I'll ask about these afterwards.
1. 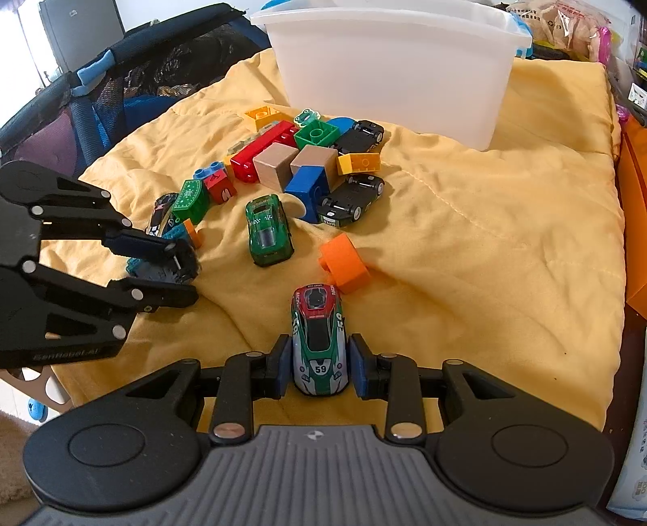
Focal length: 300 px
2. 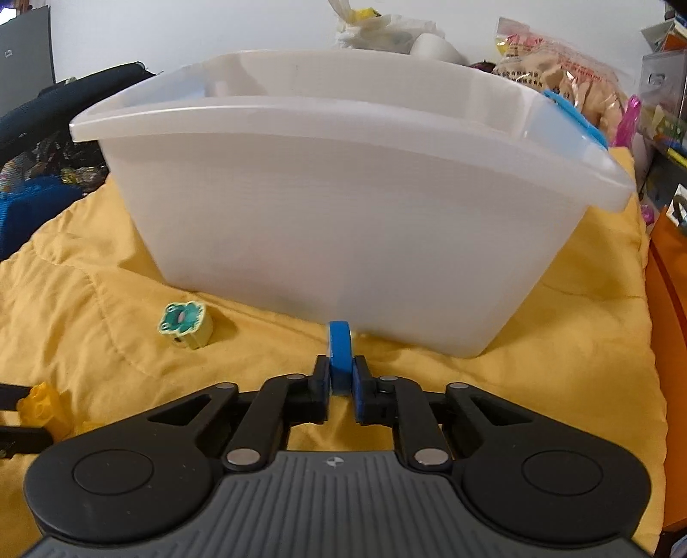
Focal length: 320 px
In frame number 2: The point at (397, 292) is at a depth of 15.3 cm.
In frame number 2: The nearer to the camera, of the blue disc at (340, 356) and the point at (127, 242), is the blue disc at (340, 356).
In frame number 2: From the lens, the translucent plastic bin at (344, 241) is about 13.6 cm away.
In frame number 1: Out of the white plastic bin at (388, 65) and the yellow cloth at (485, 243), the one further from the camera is the white plastic bin.
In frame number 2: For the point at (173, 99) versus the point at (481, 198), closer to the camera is the point at (481, 198).
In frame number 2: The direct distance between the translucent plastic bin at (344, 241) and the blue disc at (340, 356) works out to 5.0 cm.
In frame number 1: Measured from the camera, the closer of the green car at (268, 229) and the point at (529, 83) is the green car at (268, 229).
